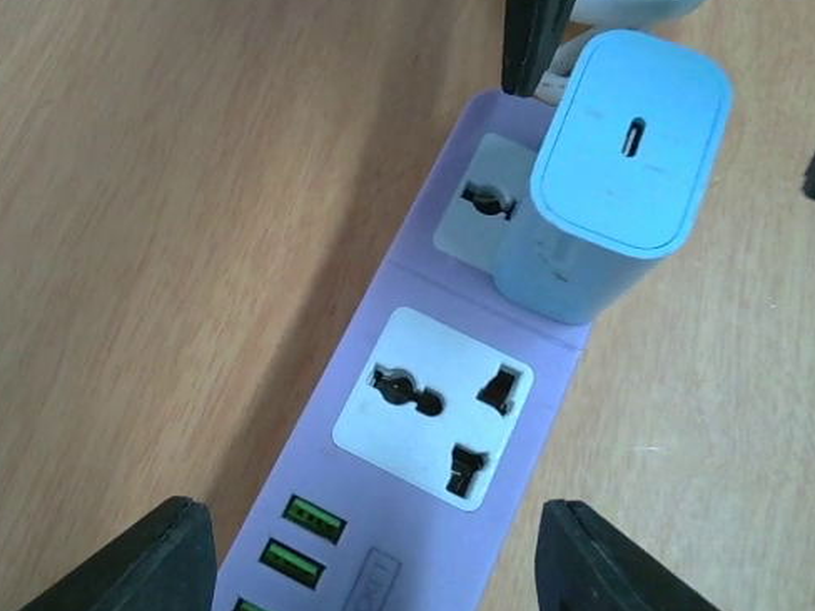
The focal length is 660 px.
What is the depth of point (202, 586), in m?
0.09
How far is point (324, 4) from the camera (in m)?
0.20
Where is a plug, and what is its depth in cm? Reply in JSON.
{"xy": [628, 154], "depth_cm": 11.2}
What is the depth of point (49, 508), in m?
0.16
